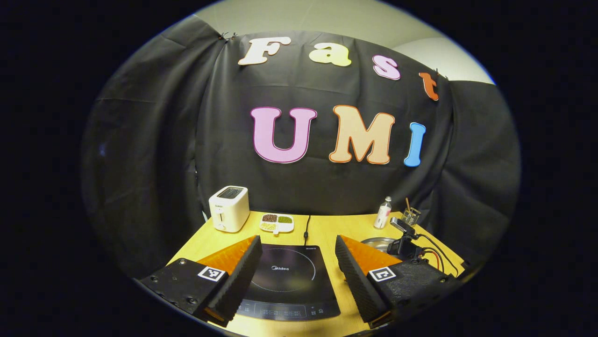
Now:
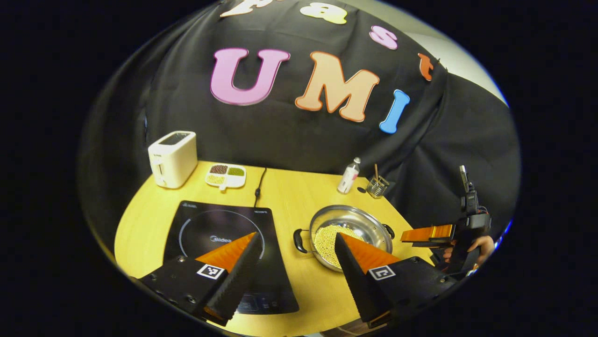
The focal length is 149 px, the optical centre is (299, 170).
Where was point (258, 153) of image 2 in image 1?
[303, 202]
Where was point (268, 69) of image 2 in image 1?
[302, 128]
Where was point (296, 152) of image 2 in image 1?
[336, 198]
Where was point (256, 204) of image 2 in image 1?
[305, 243]
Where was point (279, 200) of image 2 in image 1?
[324, 239]
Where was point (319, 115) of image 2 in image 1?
[350, 164]
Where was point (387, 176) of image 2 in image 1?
[420, 205]
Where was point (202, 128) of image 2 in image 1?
[251, 182]
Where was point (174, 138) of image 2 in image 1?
[230, 192]
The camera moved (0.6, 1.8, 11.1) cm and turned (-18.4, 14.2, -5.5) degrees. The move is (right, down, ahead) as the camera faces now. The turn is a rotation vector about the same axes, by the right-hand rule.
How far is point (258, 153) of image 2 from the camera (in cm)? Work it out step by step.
In image 1: (303, 202)
Lens distortion: small
Corrected for the turn = (303, 202) rotated by (18.4, -14.2, 5.5) degrees = (265, 152)
Disparity in x = 265 - 258 = 7 px, too small to triangulate
Depth by eye: about 63.9 cm
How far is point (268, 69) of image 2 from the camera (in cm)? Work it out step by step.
In image 1: (302, 128)
Lens distortion: too large to triangulate
Depth by eye: about 42.5 cm
